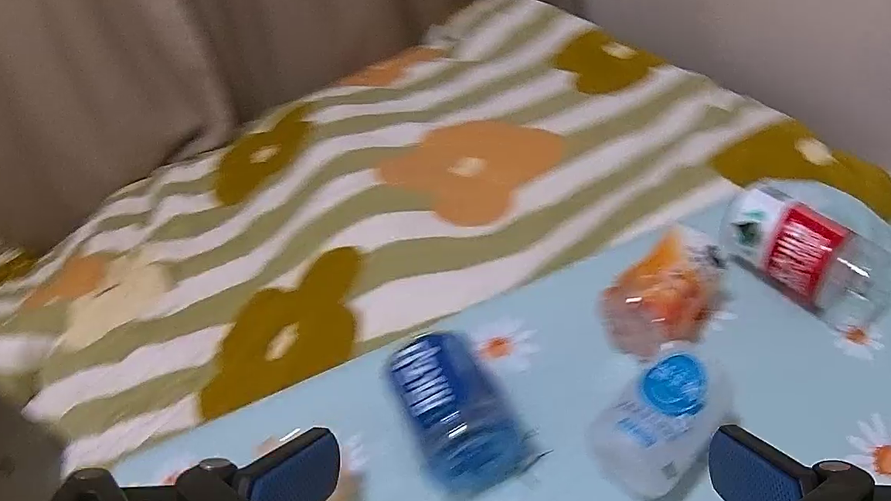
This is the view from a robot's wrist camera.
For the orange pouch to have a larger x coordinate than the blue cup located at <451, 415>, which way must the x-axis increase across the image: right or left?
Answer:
right
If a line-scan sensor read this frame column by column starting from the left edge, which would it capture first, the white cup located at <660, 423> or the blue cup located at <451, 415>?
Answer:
the blue cup
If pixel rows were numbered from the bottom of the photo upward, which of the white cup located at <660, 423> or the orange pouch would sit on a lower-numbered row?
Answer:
the white cup
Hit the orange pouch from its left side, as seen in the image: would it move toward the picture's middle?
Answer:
no
